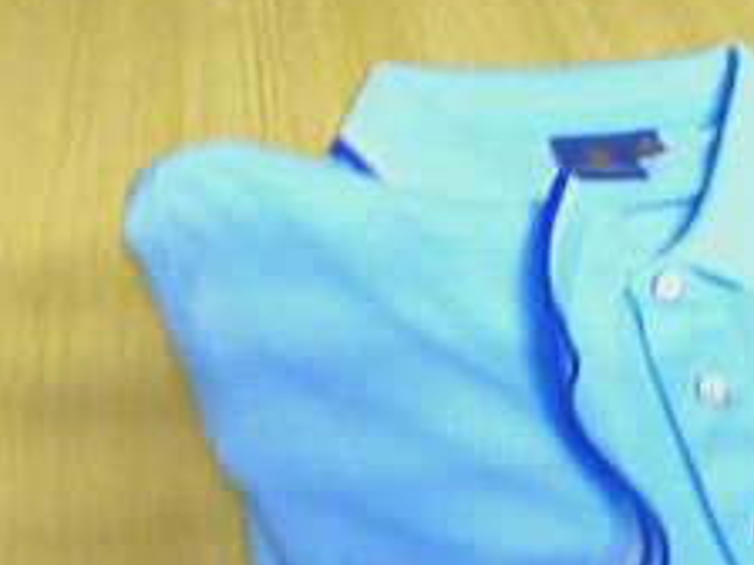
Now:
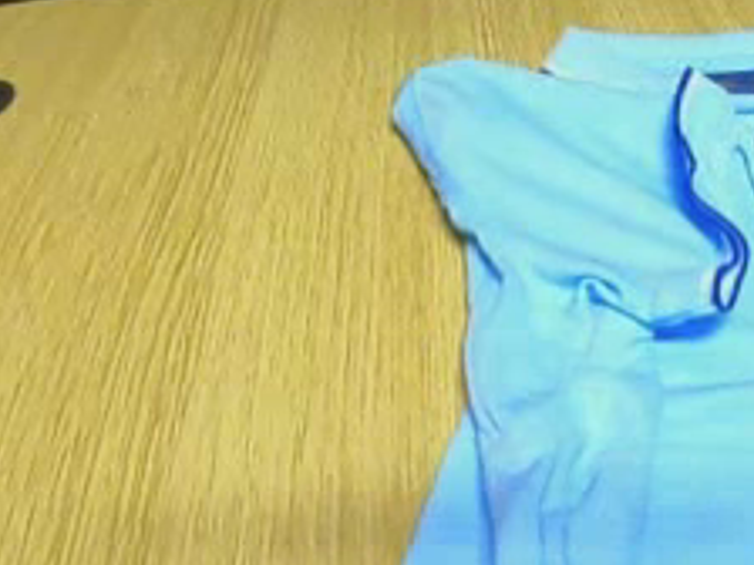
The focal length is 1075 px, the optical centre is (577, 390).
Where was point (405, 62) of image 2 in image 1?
[144, 125]
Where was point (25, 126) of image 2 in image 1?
out of view
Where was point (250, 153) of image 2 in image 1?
out of view
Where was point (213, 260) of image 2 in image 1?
out of view
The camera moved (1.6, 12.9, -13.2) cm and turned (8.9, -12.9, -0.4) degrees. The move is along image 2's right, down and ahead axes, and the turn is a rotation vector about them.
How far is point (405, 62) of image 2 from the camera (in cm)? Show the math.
Same point in image 1: (144, 125)
Lens distortion: too large to triangulate
Estimated depth: about 50.8 cm
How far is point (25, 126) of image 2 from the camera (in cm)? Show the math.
Same point in image 1: out of view, so can't triangulate
Estimated depth: about 47.2 cm
